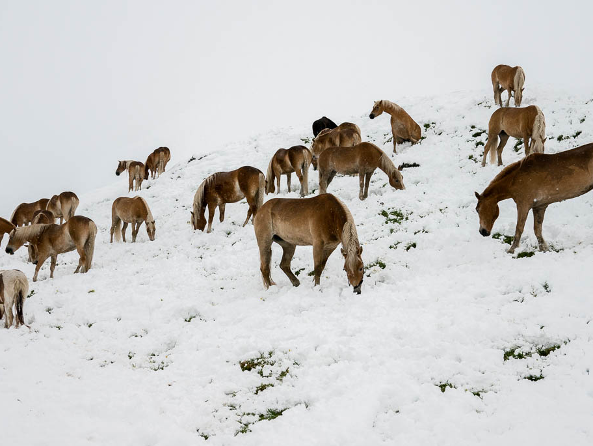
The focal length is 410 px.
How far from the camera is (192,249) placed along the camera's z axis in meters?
13.9

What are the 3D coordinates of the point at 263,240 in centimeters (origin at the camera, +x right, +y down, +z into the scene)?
(-78, 42, 986)

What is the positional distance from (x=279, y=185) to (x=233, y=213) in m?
2.91

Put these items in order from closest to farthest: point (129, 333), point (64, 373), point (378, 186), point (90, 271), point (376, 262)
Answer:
point (64, 373) → point (129, 333) → point (376, 262) → point (90, 271) → point (378, 186)

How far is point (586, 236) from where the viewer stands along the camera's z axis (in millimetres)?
8953

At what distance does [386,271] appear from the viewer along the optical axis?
9.43 meters

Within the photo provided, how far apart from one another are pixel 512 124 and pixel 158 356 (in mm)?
12605

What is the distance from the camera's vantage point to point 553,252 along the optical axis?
27.6 ft

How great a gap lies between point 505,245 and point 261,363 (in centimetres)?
635

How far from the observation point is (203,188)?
15.7m

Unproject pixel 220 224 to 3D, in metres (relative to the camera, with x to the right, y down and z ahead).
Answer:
(-2.96, 0.07, 16.23)

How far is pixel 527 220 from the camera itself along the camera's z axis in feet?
33.7

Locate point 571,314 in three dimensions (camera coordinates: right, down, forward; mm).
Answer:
(4120, 1374, 6131)

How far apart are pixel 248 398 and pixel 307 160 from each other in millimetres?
11851

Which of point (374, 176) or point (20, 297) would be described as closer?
point (20, 297)

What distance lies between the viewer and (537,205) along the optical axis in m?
8.69

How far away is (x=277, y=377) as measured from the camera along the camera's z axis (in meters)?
6.28

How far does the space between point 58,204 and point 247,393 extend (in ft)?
68.6

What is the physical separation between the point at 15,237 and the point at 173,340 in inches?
405

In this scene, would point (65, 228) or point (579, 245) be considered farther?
point (65, 228)

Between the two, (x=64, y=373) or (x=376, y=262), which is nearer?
(x=64, y=373)

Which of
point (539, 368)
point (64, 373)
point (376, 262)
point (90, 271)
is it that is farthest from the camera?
point (90, 271)

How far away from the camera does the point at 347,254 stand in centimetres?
836
